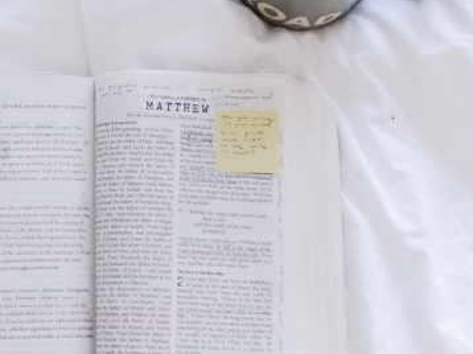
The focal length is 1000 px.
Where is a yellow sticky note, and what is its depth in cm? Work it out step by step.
Pixel: (247, 140)
Opposite edges: (214, 124), (279, 155)
Size in the image = sqrt((279 - 214)^2 + (155 - 124)^2) = 72 px
Physical size: about 4.3 cm
Distance from the camera = focal length * physical size / size in the image = 1000 * 4.3 / 72 = 59.7 cm
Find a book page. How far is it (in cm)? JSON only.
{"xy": [188, 263], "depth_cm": 58.6}
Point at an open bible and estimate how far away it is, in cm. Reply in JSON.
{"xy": [101, 262], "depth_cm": 58.2}
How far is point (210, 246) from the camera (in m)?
0.59
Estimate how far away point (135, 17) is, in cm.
60.3
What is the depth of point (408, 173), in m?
0.61
